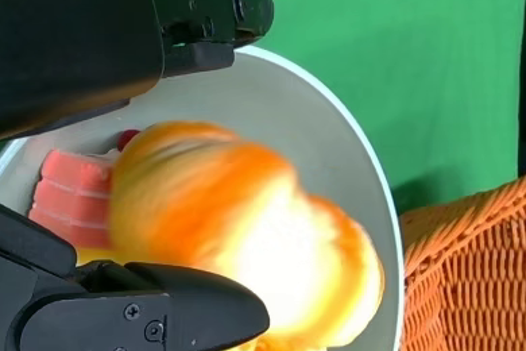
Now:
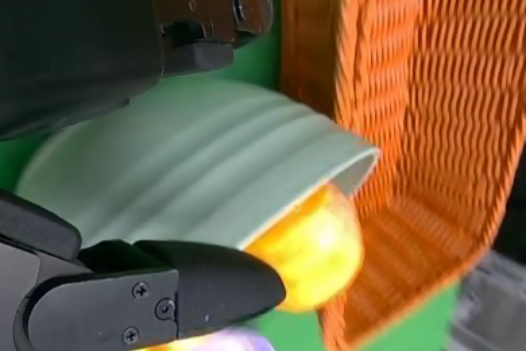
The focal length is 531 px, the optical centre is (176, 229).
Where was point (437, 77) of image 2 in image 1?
[472, 328]
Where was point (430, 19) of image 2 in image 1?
[455, 280]
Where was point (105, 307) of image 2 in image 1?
moved
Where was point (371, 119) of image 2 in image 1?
out of view
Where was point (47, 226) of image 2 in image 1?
on the gripper
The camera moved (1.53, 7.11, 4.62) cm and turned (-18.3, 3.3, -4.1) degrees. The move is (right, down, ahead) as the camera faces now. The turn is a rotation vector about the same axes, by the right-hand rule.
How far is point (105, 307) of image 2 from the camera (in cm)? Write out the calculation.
Same point in image 1: it moved, so can't triangulate
Estimated depth ≈ 11.9 cm
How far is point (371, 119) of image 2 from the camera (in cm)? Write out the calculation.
Same point in image 1: out of view, so can't triangulate
Estimated depth ≈ 39.8 cm
